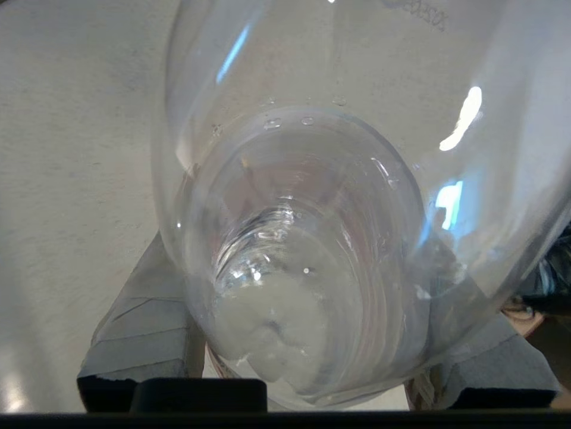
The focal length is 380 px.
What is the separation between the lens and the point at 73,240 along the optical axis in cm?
31.5

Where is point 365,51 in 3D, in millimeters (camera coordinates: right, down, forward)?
(82, -167, 398)

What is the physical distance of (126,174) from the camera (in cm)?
34.0

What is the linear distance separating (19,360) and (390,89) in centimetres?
40.5

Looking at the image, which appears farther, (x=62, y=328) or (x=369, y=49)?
(x=369, y=49)

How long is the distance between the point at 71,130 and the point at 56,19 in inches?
5.42

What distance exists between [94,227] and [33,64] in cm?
19.0

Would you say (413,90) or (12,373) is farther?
(413,90)

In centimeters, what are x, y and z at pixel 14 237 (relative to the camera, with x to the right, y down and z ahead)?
(-23.2, 2.0, 31.0)

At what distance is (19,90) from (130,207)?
0.558 feet

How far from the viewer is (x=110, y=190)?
1.094 ft

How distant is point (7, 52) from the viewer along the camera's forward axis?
367 mm

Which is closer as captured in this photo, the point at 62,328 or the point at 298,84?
the point at 62,328

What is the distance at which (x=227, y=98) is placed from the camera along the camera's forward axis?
367mm

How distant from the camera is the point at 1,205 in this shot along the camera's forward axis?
0.317 metres

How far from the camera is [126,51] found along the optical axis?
0.382m

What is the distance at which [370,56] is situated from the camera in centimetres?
39.7

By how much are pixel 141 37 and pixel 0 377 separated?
336 millimetres

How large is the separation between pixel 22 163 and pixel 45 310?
0.137 meters

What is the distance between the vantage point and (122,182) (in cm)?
33.7

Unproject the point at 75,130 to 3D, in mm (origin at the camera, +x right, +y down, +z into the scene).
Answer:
(-199, -79, 348)
